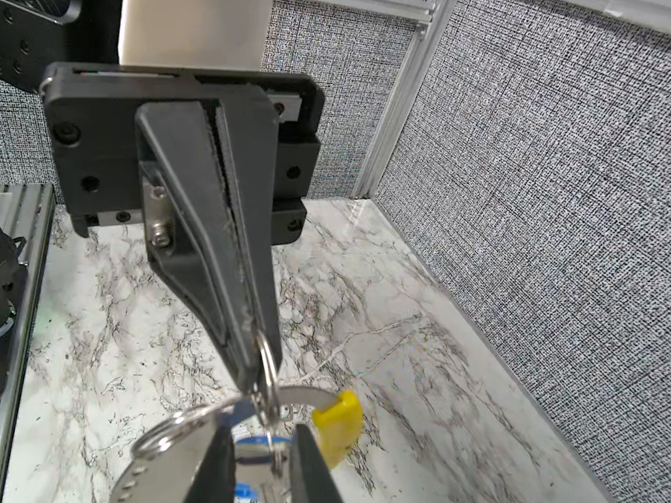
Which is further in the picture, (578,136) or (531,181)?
(531,181)

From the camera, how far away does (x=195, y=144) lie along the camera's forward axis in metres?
0.10

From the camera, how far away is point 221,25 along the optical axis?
4.54 inches

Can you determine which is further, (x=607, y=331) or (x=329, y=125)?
(x=329, y=125)

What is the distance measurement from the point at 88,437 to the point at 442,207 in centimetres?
72.3

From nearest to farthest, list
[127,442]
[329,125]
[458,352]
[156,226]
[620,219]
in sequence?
[156,226], [127,442], [620,219], [458,352], [329,125]

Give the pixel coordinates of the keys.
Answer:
[255,457]

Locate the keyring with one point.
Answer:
(303,393)

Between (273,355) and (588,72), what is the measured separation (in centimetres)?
66.9

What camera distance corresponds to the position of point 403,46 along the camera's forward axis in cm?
79.5

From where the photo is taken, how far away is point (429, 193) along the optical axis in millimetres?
841

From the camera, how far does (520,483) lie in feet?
1.76

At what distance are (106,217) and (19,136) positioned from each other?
647 mm

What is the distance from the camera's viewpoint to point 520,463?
1.830ft

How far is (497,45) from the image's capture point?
2.262ft

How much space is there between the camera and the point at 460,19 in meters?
0.74

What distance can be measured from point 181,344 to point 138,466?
17.65 inches

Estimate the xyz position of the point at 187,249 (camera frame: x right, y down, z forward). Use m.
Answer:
(-0.056, -0.001, 0.128)

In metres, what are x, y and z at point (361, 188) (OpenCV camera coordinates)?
(0.057, -0.158, 0.985)
